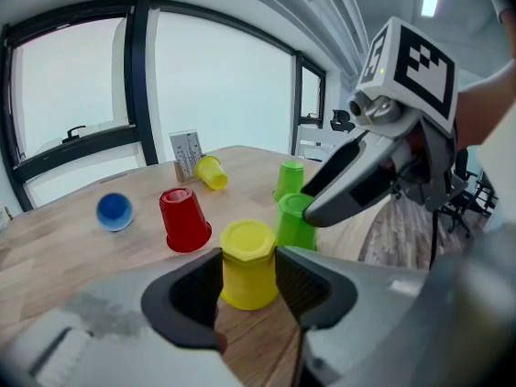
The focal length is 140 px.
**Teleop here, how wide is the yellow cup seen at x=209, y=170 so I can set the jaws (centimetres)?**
5.4 centimetres, roughly.

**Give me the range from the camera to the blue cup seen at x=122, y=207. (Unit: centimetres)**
22.1 centimetres, roughly.

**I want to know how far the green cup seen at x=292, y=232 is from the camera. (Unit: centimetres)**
12.9 centimetres, roughly.

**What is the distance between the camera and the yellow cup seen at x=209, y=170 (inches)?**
About 12.9 inches from the camera.

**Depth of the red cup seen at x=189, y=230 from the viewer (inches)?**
It's 6.7 inches away.

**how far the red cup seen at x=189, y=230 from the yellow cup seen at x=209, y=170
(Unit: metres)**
Somewhere around 0.180 metres.

